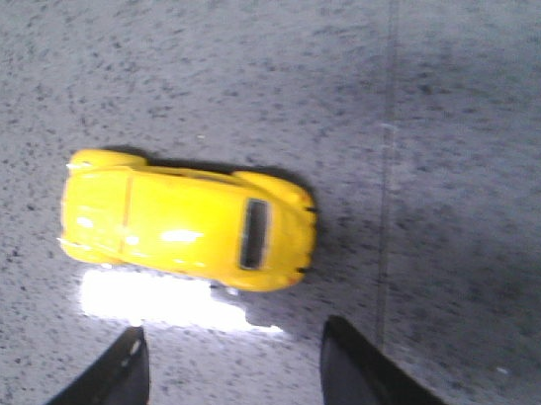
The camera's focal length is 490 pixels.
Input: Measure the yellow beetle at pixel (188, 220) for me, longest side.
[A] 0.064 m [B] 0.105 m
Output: B
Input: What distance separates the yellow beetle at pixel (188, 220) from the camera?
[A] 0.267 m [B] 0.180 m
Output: B
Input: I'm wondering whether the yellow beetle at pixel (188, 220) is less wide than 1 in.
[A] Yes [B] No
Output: B
